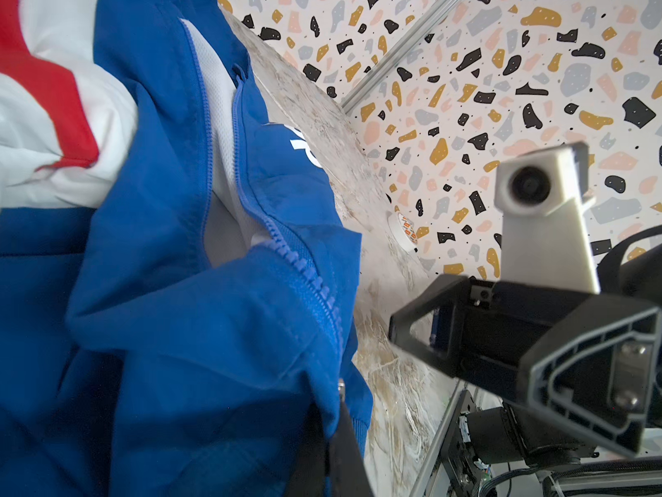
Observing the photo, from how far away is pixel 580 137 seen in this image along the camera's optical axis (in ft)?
2.044

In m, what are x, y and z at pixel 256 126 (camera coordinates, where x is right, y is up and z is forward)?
(-0.072, 0.108, 0.270)

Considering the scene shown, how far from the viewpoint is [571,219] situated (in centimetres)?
15.4

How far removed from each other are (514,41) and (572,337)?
2.641 ft

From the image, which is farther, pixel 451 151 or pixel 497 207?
pixel 451 151

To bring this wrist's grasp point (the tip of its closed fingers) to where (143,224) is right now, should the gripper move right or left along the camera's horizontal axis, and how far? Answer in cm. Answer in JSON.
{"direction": "left", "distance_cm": 8.8}

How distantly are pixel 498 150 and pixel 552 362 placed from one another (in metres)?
0.715

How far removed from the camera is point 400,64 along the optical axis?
2.615 ft

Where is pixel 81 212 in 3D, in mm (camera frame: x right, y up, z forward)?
(-123, 16, 134)

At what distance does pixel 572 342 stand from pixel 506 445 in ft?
1.152

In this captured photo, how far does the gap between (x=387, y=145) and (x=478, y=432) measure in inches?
26.71

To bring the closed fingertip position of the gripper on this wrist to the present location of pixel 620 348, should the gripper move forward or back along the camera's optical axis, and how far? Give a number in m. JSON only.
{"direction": "forward", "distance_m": 0.034}

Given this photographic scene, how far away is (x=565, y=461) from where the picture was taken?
31.5 centimetres

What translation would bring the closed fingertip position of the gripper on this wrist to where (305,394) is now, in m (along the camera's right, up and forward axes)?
(-0.005, 0.013, -0.007)

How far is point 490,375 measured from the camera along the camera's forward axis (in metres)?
0.175

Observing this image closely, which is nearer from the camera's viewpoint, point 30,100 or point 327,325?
point 327,325

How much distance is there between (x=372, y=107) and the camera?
0.840 metres

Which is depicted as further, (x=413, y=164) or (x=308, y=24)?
(x=413, y=164)

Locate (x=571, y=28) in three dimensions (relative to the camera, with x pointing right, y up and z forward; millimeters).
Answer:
(508, 434, 628)

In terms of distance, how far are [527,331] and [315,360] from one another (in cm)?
15.1

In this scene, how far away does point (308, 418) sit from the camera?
8.2 centimetres

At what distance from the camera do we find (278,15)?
0.584m

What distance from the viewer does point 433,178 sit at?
0.760 meters

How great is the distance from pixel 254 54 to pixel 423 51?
1.618 feet

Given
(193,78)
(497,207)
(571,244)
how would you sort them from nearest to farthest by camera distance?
(571,244) < (497,207) < (193,78)

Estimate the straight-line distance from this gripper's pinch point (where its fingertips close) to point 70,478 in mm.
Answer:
92

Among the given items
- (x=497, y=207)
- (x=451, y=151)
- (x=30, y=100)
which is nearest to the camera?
(x=30, y=100)
